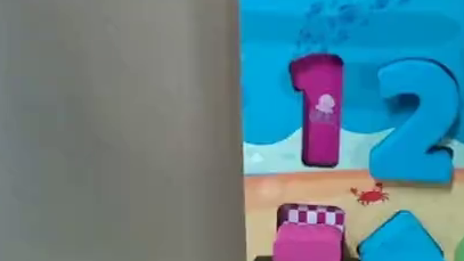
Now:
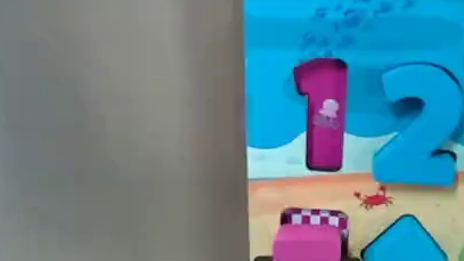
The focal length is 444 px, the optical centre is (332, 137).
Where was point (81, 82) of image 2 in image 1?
[85, 16]
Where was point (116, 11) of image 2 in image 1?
out of view
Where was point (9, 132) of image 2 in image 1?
[8, 68]
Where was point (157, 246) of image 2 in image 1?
[159, 194]
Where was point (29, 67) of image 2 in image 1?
out of view
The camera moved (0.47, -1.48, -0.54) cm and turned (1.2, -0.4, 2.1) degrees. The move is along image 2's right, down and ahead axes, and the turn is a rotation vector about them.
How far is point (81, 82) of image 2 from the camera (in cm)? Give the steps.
Match in image 1: (85, 16)
Lens distortion: small
Corrected for the turn = (85, 16) rotated by (-1.2, 0.4, -2.1) degrees = (86, 35)
Parallax in y = 35 - 82 = -47 px
Pixels from centre = 35 - 137 = -102 px
Depth = (focal length × move down - pixels from centre × move ahead) / parallax = (444 × (-1.48) - (-102) × (-0.54)) / (-47) = (-657.12 - 55.08) / (-47) = -712.2 / (-47) = 15.2 cm
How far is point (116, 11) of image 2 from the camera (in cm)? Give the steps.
Match in image 1: out of view, so can't triangulate
Estimated depth ≈ 14.1 cm
